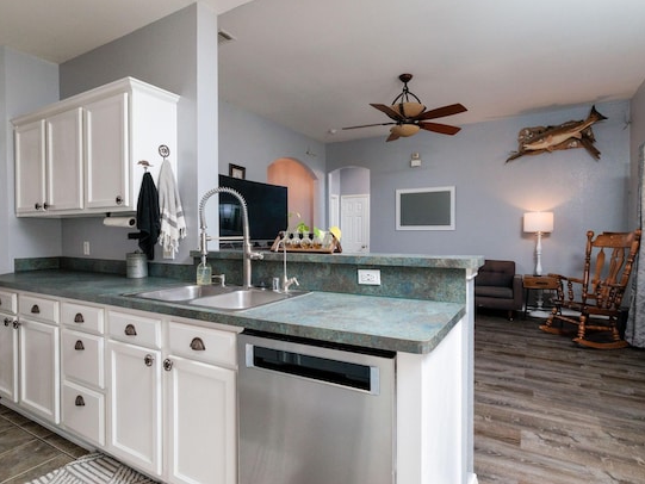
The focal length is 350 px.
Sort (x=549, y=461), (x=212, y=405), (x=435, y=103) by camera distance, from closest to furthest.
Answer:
(x=212, y=405) → (x=549, y=461) → (x=435, y=103)

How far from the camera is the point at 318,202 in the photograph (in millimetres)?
6574

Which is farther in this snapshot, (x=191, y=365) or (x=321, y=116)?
(x=321, y=116)

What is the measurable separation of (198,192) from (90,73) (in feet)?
5.27

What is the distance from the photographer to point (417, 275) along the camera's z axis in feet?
5.03

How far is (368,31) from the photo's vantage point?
9.61 feet

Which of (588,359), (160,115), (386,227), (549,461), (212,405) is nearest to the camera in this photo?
(212,405)

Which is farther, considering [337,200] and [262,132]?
[337,200]

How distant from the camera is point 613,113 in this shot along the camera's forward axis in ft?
14.6

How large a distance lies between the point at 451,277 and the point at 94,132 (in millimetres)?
2350

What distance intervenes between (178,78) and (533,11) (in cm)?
269

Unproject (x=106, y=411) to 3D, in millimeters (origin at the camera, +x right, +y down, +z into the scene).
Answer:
(-1057, 836, 1792)

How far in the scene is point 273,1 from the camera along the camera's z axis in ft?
8.55

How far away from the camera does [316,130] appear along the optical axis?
5.83 meters

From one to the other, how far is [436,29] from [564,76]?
192 cm

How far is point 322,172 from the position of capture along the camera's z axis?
6.63 metres

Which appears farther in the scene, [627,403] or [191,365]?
[627,403]

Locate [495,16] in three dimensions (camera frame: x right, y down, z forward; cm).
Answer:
(136, -178, 269)

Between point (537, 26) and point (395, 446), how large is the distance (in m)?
3.38

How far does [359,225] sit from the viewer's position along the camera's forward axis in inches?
269

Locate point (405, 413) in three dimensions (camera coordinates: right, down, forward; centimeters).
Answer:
(24, 49, 100)

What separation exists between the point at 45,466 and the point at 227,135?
3.72 m

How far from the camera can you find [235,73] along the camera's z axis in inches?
150
